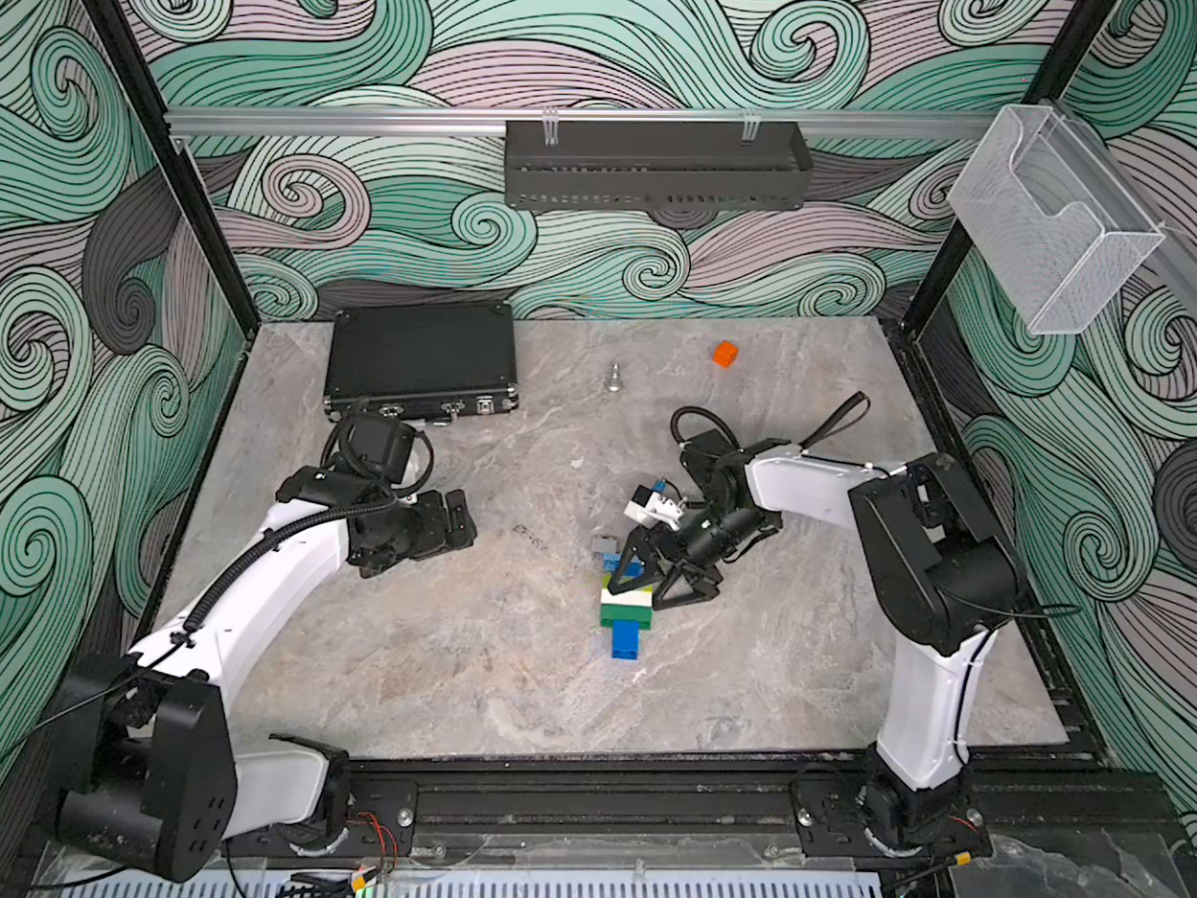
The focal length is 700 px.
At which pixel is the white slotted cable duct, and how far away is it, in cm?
(821, 893), 71.1 cm
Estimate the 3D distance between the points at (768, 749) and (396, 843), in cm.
42.4
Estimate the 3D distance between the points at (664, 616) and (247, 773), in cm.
53.0
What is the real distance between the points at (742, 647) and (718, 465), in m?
0.26
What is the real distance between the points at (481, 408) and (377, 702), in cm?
43.3
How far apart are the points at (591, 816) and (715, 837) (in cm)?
13.3
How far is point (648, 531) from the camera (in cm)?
83.8
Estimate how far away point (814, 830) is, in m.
0.74
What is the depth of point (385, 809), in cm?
75.2
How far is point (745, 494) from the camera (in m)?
0.74
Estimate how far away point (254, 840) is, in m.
0.73
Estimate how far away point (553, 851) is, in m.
0.74
